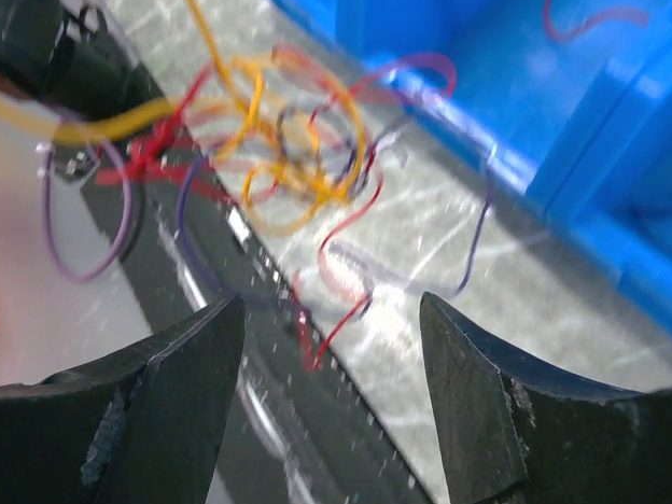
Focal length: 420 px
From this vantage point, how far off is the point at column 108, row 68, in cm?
39.3 cm
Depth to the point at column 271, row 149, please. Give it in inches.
13.3 in
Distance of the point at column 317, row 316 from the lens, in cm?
29.1 cm
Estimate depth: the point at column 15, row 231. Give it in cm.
45.9 cm
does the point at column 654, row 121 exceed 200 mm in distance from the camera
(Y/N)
N
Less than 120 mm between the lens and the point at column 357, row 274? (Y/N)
N
